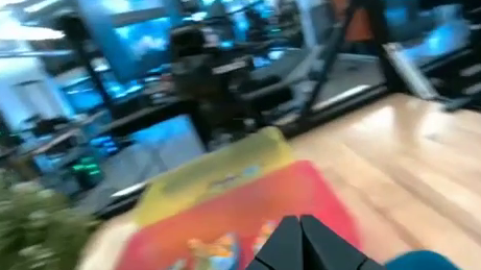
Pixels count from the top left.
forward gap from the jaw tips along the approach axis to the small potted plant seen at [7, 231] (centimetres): 17
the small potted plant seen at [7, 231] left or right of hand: left
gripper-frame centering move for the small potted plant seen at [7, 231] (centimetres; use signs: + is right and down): [-24, 10]
